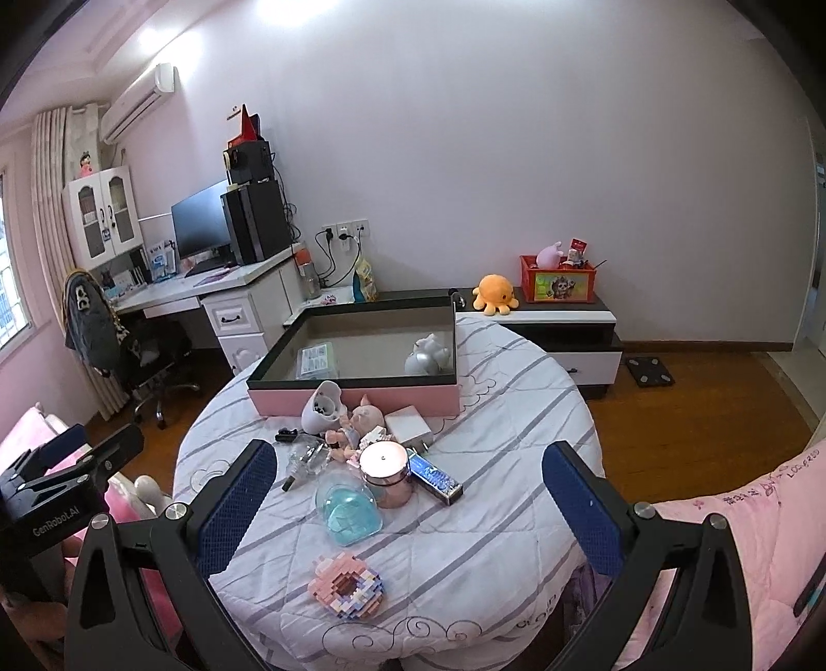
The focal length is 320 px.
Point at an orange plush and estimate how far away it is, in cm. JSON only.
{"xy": [494, 292], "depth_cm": 124.9}
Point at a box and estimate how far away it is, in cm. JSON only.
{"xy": [371, 338], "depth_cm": 56.4}
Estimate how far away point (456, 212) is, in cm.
137.8
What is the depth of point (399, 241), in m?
1.500
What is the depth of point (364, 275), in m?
1.466
